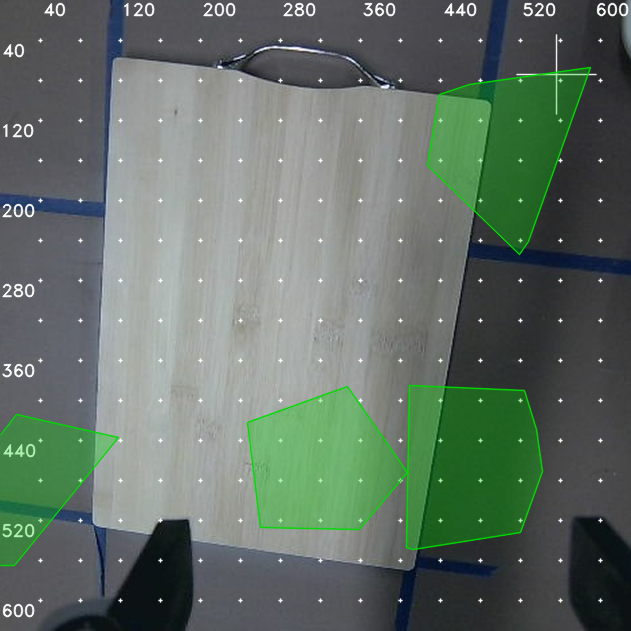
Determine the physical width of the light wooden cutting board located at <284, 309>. 9.6 inches
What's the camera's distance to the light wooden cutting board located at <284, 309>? 16.7 inches
